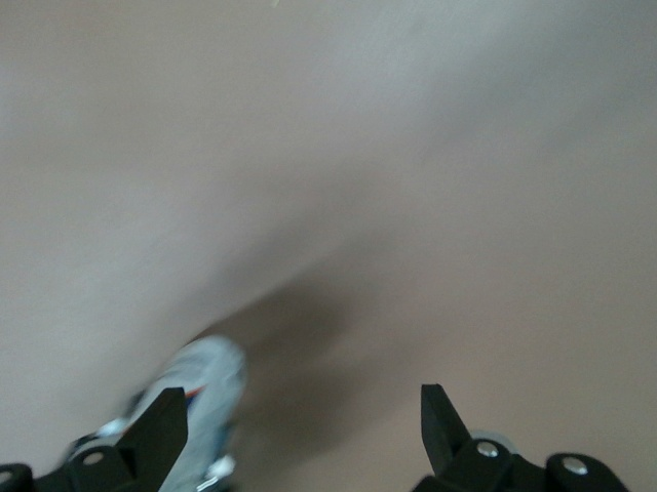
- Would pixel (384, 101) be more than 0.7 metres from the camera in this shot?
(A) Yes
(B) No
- (B)
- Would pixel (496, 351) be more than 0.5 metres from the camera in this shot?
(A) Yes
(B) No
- (B)
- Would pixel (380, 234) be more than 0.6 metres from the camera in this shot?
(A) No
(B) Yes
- (A)
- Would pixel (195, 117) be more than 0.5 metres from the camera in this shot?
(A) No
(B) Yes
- (A)
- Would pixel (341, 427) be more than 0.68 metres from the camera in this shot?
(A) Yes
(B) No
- (B)
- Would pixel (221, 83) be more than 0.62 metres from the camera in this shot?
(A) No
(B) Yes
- (A)
